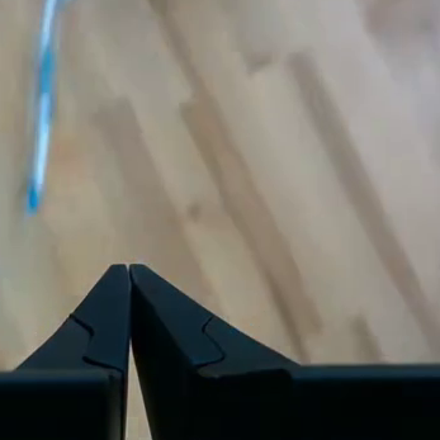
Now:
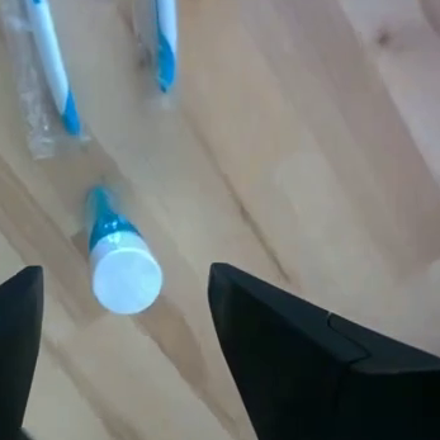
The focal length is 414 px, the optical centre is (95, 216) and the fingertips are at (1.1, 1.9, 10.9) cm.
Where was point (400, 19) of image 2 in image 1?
[205, 200]
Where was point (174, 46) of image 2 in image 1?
[39, 185]
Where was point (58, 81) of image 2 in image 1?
out of view
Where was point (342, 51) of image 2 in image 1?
[163, 214]
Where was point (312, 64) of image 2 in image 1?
[140, 218]
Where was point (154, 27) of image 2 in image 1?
[28, 171]
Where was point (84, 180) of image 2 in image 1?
out of view
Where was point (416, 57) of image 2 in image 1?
[216, 230]
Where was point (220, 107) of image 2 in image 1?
[70, 233]
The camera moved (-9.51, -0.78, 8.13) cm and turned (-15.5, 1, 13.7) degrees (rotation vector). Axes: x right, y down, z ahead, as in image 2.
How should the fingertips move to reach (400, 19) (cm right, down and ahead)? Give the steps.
Same point in image 1: (205, 200)
Lens distortion: small
Without the rotation = (205, 200) rotated by (15.5, -1, -13.7) degrees = (182, 58)
Shift in x = 182 − 400 = -218 px
Pixels from centre = 182 − 95 = 87 px
Depth = (focal length × move right − pixels from centre × move ahead) / shift = (414 × (-9.51) − 87 × 8.13) / (-218) = (-3937.14 − 707.31) / (-218) = -4644.45 / (-218) = 21.3 cm
Right of the camera ≈ 15.9 cm
Down from the camera ≈ -10.3 cm
From the fingertips = (right, down, depth) − fingertips = (15.9, -10.3, 21.3) − (1.1, 1.9, 10.9) = (14.8, -12.2, 10.4) cm
Would the fingertips close on that exact spot? no
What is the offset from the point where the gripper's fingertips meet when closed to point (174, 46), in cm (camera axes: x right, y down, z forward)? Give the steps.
Same point in image 1: (39, 185)
Lens distortion: small
Without the rotation = (39, 185) rotated by (15.5, -1, -13.7) degrees = (8, 84)
Shift in x = 8 − 174 = -166 px
Pixels from centre = 8 − 95 = -87 px
Depth = (focal length × move right − pixels from centre × move ahead) / shift = (414 × (-9.51) − (-87) × 8.13) / (-166) = (-3937.14 − (-707.31)) / (-166) = -3229.83 / (-166) = 19.5 cm
Right of the camera = (x − centre x) × depth / focal length = (174 − 95) × 19.5 / 414 = 3.7 cm
Down from the camera = (y − centre y) × depth / focal length = (46 − 216) × 19.5 / 414 = -8.0 cm
From the fingertips = (right, down, depth) − fingertips = (3.7, -8.0, 19.5) − (1.1, 1.9, 10.9) = (2.6, -9.9, 8.6) cm
Would the fingertips close on that exact spot? no
